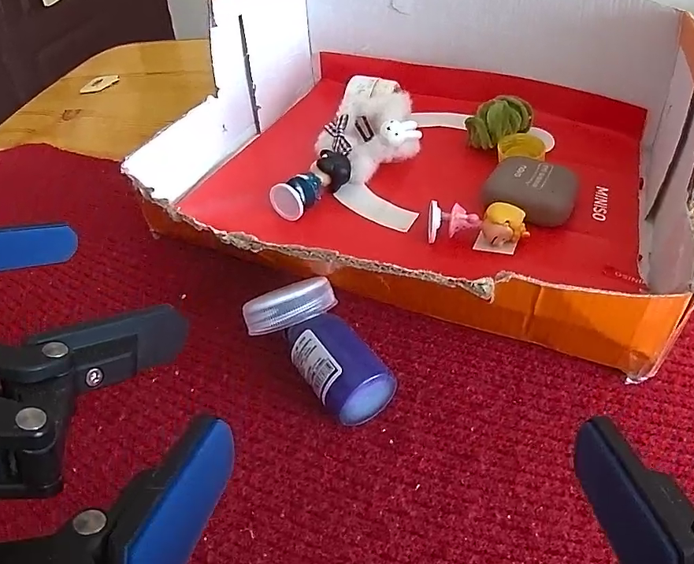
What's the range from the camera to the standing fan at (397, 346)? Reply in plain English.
This photo doesn't show any standing fan.
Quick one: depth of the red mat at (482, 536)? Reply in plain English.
Close to 5.8 inches.
